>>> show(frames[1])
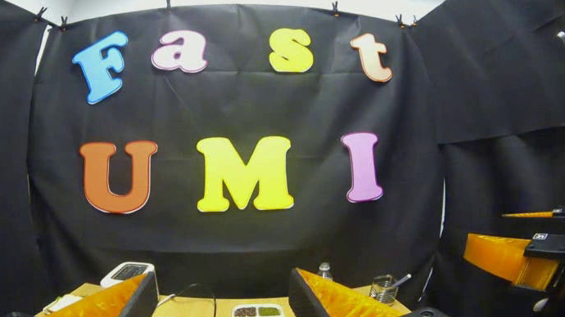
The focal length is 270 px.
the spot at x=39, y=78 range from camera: 70.9 cm.
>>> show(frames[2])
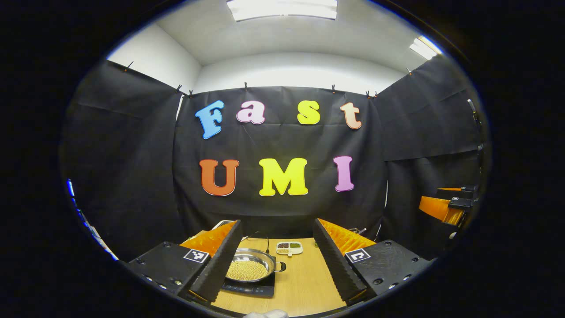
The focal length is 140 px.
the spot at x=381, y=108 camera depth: 98.0 cm.
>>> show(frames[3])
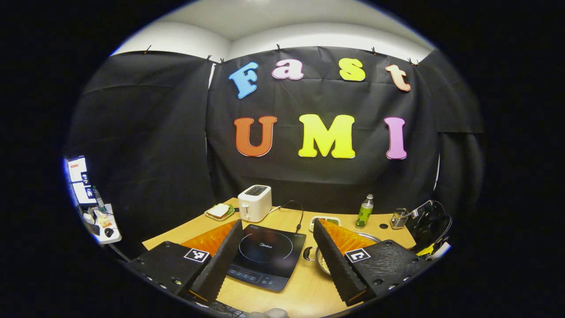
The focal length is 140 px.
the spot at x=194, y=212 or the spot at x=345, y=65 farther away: The spot at x=194, y=212.
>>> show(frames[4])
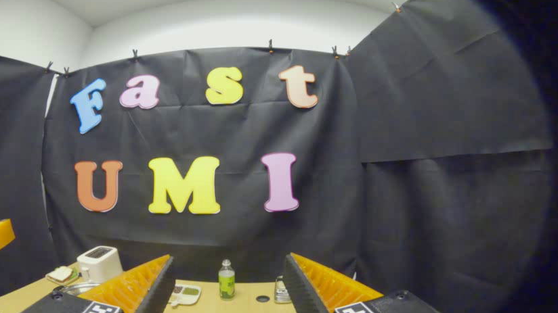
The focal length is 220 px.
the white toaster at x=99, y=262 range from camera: 53.3 cm.
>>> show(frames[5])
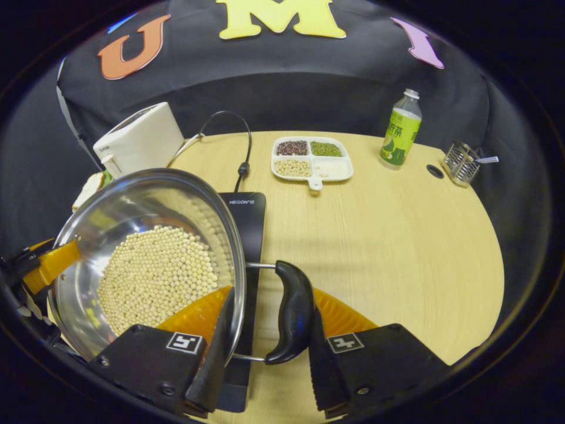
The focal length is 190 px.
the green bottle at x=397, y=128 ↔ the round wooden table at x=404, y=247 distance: 25.3 cm.
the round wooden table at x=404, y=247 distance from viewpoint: 24.9 cm.
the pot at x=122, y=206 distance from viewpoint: 18.6 cm.
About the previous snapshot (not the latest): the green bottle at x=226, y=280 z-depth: 64.3 cm.
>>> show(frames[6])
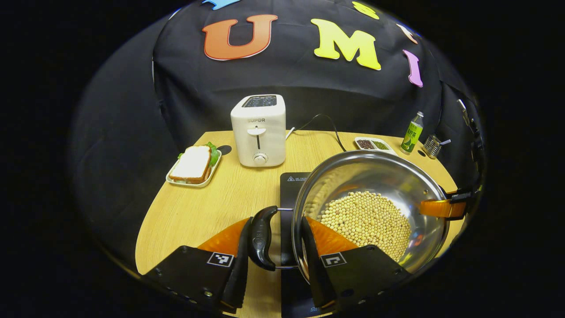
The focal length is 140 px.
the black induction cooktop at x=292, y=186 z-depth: 24.6 cm.
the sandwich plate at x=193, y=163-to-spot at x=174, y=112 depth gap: 17.1 cm.
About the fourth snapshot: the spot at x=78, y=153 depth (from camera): 78.9 cm.
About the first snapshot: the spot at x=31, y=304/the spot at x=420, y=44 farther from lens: The spot at x=420, y=44.
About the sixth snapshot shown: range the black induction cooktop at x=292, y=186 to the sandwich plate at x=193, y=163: 23.7 cm.
